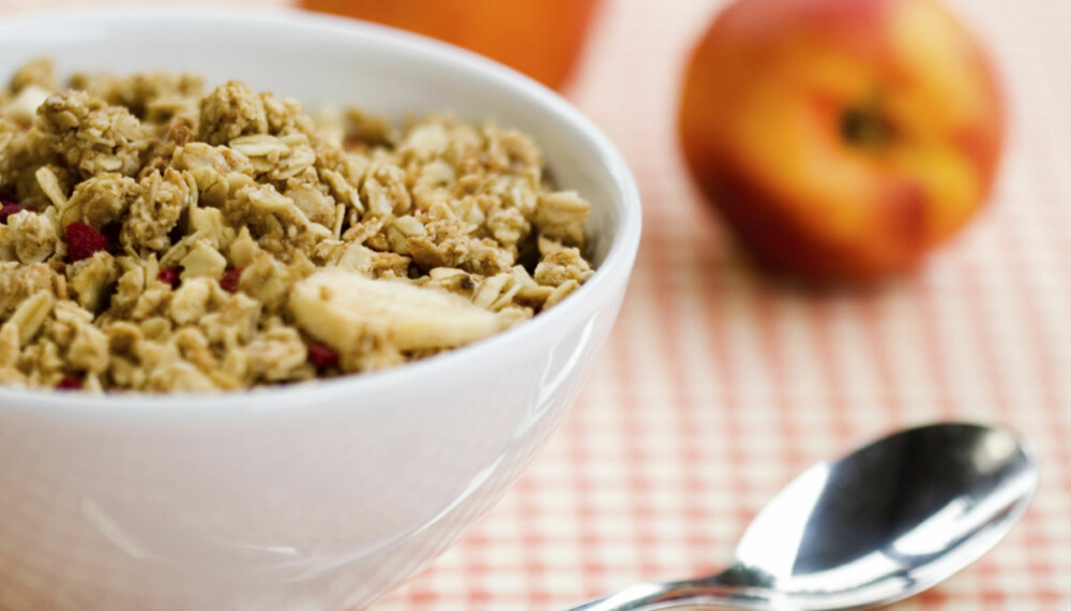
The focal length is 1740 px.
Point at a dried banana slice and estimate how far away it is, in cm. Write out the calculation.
Pixel: (387, 312)
Opposite edges: (290, 301), (504, 327)
Apparent span = sqrt((504 - 290)^2 + (327 - 301)^2) = 216 px
Physical span: about 3.3 cm
Depth = focal length * physical span / apparent span = 1740 * 3.3 / 216 = 26.6 cm
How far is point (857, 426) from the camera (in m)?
0.40
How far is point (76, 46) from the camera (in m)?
0.34
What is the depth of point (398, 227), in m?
0.29
